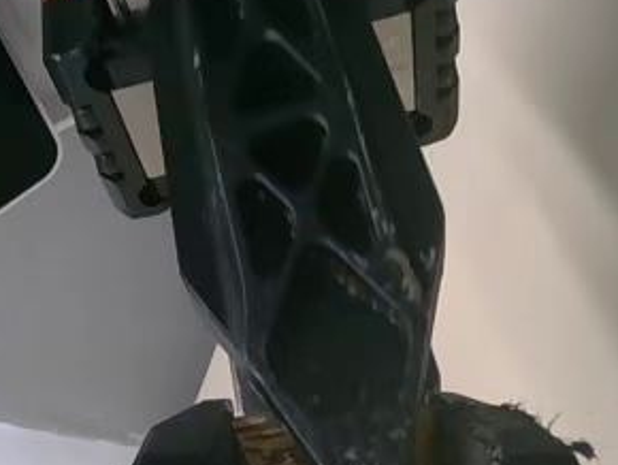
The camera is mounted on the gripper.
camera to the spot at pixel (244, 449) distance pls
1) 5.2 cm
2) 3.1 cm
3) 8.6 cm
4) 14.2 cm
3)
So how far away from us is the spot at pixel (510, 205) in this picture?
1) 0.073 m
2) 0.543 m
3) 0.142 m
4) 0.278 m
4)
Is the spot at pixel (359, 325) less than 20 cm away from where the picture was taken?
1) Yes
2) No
1)
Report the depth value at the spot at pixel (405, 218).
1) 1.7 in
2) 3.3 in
2)
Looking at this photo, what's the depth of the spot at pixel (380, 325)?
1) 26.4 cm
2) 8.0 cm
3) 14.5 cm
2)
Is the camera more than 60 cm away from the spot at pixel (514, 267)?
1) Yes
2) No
2)
